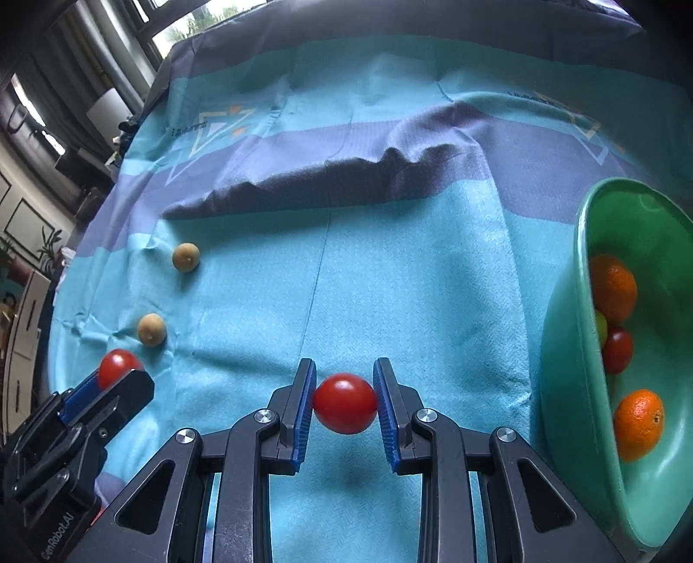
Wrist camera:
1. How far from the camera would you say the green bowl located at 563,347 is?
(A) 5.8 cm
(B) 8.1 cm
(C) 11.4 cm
(B) 8.1 cm
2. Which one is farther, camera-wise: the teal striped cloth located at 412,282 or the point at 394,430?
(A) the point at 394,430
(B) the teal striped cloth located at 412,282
(B) the teal striped cloth located at 412,282
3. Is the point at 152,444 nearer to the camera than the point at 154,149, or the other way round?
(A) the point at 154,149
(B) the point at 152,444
(B) the point at 152,444
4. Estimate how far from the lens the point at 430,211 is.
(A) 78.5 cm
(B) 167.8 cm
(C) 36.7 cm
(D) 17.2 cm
(D) 17.2 cm
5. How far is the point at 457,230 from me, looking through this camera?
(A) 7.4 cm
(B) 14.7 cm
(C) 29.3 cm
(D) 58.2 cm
(B) 14.7 cm
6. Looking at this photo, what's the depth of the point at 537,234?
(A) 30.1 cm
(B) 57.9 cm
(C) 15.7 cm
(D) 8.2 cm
(C) 15.7 cm
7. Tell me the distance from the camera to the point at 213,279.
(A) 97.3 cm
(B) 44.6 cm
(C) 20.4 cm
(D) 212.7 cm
(C) 20.4 cm
